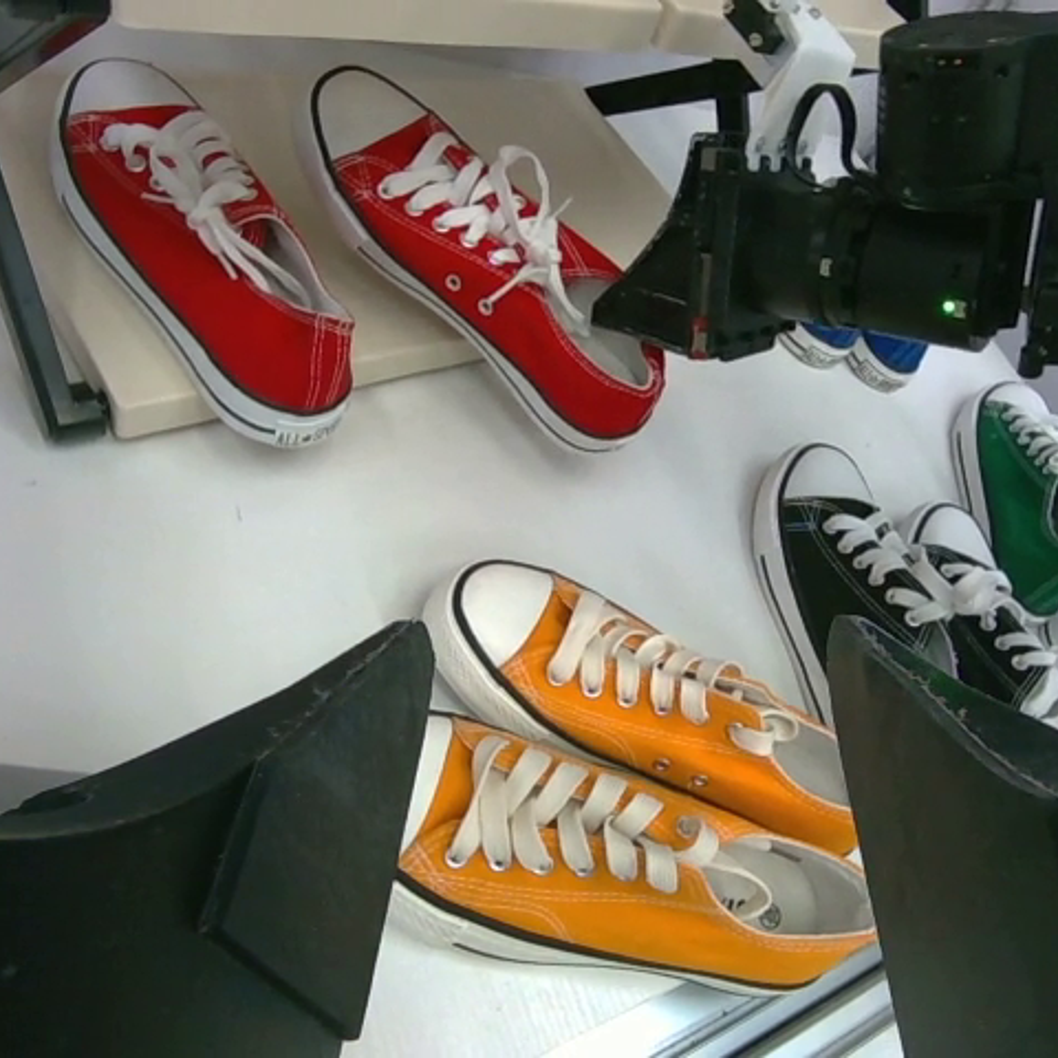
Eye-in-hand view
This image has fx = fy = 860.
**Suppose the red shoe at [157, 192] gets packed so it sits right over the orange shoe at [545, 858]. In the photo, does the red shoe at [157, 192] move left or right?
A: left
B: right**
B

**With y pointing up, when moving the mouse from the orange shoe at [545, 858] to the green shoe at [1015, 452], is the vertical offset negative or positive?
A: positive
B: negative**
A

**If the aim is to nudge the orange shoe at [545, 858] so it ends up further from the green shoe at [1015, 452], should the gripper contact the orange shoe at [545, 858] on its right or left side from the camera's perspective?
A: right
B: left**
A

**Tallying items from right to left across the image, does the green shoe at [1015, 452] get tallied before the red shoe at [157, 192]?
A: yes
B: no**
A

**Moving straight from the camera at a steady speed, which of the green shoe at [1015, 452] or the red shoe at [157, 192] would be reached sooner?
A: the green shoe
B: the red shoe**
B

